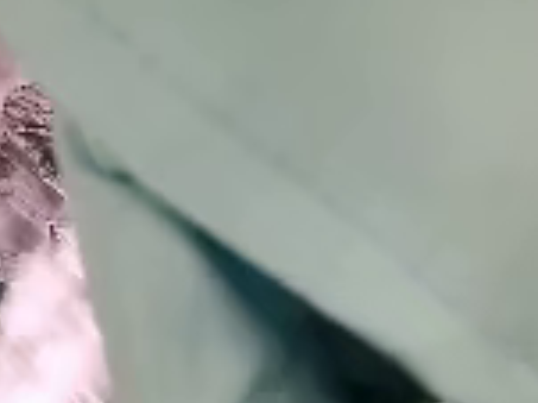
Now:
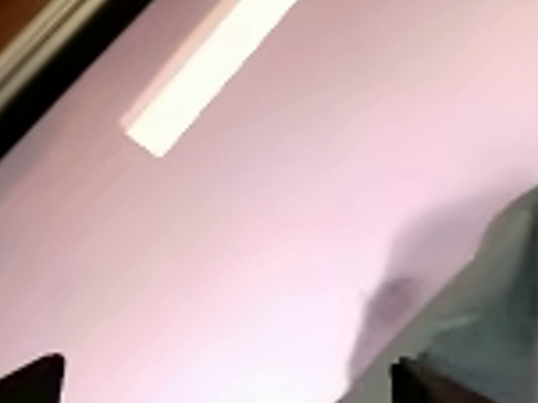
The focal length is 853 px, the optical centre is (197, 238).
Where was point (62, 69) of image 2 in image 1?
out of view
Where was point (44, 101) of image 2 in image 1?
out of view
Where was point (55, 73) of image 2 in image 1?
out of view
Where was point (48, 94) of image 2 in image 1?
out of view
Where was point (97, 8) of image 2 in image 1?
out of view
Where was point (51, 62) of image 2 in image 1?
out of view
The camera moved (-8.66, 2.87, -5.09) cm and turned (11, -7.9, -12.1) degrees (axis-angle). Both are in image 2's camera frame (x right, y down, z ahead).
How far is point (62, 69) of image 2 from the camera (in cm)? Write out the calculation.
Match in image 1: out of view, so can't triangulate
Estimated depth ≈ 85.3 cm
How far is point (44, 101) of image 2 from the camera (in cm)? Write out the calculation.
Match in image 1: out of view, so can't triangulate
Estimated depth ≈ 85.0 cm
